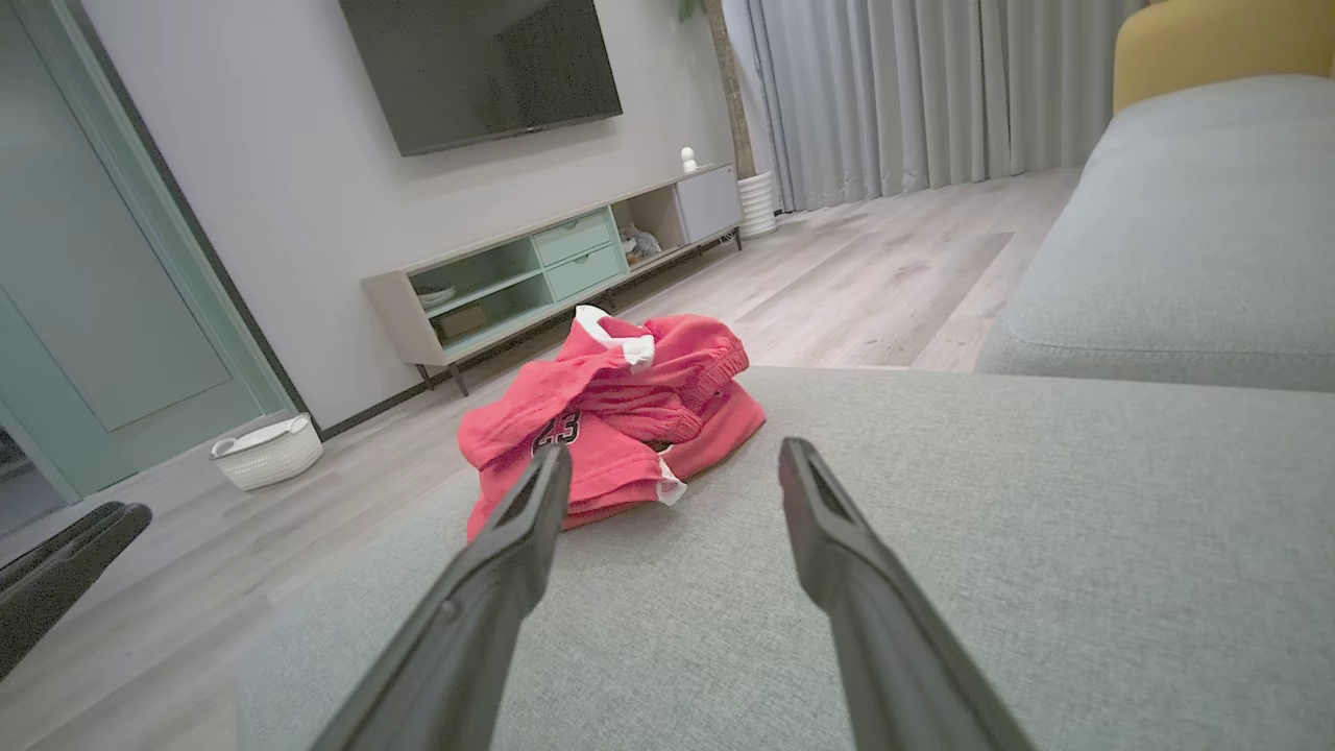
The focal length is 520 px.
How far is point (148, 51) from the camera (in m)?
1.458
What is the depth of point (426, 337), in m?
1.885
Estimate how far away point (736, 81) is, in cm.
307.2
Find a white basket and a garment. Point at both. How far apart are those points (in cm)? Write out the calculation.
White basket: at (262, 457), depth ≈ 169.0 cm
Garment: at (637, 389), depth ≈ 34.0 cm
Difference across the image ≈ 134.3 cm
Depth difference = 169.0 − 34.0 = 135.0 cm
Distance = √(difference across the image² + depth difference²) = √(134.3² + 135.0²) = 190.4 cm
